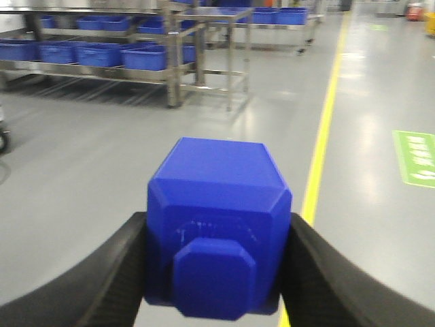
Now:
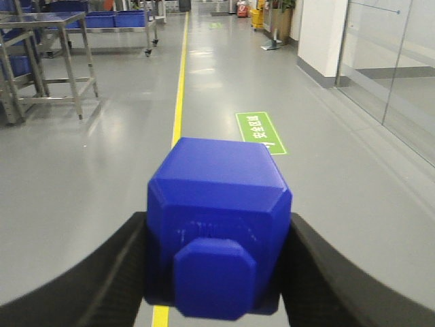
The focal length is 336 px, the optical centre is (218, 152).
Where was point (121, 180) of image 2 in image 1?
hidden
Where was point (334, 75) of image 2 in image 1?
out of view
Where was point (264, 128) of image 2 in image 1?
[429, 154]
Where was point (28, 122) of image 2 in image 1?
[183, 107]
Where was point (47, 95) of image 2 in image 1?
[204, 84]
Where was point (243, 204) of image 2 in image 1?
moved
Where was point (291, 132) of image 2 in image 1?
out of view
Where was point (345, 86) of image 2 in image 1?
out of view
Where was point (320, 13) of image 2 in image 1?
out of view
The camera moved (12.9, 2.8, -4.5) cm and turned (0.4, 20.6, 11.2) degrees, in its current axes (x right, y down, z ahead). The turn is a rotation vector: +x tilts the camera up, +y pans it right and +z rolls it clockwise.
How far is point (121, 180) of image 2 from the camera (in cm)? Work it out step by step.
Match in image 1: hidden, so can't triangulate
Depth: about 198.6 cm
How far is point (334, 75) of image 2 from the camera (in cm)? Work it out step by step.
Match in image 1: out of view, so can't triangulate
Depth: about 335.4 cm
